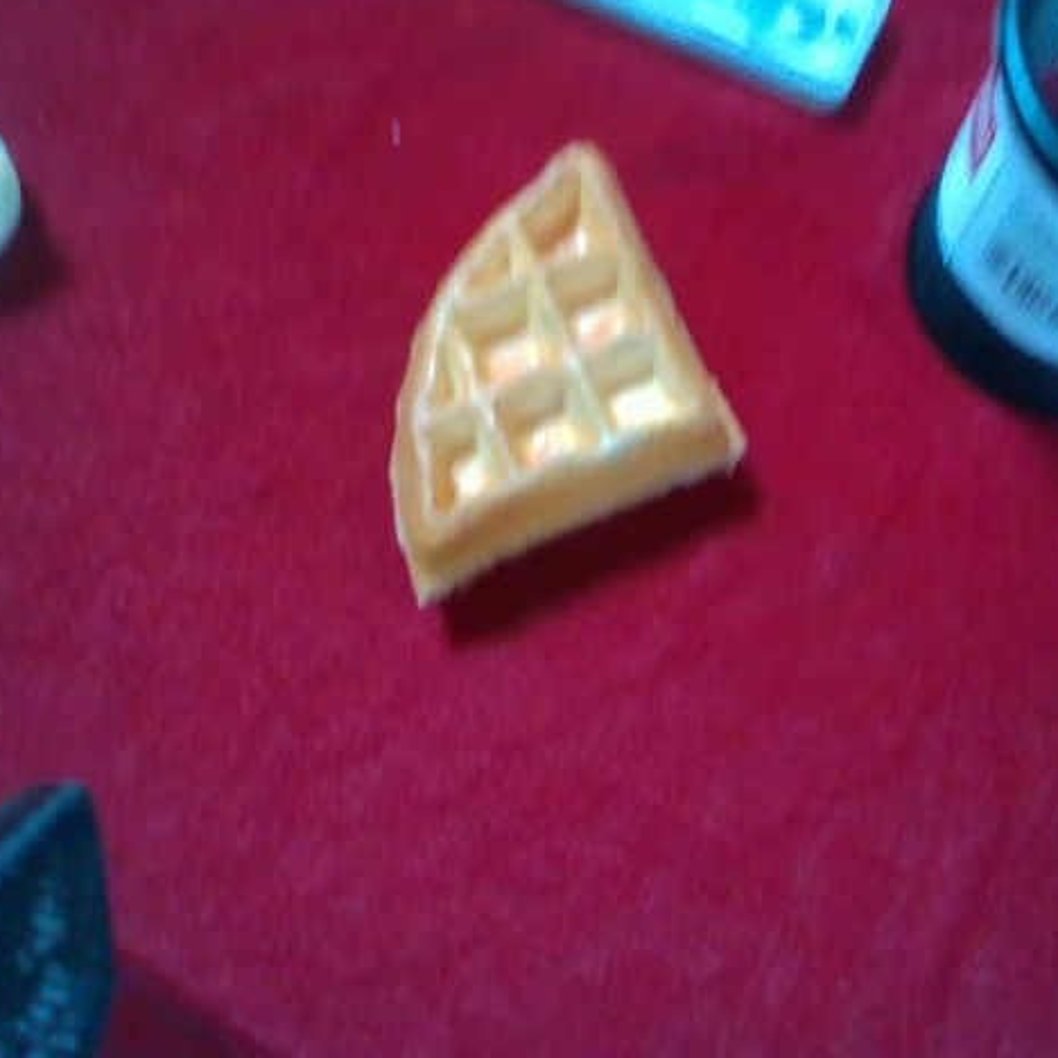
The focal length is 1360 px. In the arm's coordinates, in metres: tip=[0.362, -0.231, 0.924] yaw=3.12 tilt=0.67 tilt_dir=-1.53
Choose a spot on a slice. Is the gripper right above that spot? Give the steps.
Slice: at (559, 403)
Spot straight below the gripper: (639, 894)
Offset right in the picture ≈ -0.015 m
Offset up in the picture ≈ 0.109 m
Picture right, in the arm's axes = (cos(yaw), sin(yaw)) = (cos(3.12), sin(3.12)) = (-1.000, 0.022)
Picture up, in the arm's axes = (-sin(yaw), cos(yaw)) = (-0.022, -1.000)
Move = offset right * picture right + offset up * picture up = -0.015 * (-1.000, 0.022) + 0.109 * (-0.022, -1.000) = (0.013, -0.109) m
Goal = tip + move = (0.362, -0.231) + (0.013, -0.109) = (0.375, -0.340) m
Length of the move = sqrt(0.013^2 + (-0.109)^2) = 0.110 m
Lined up (within 0.02 m)? 0.110 >= 0.02, so no
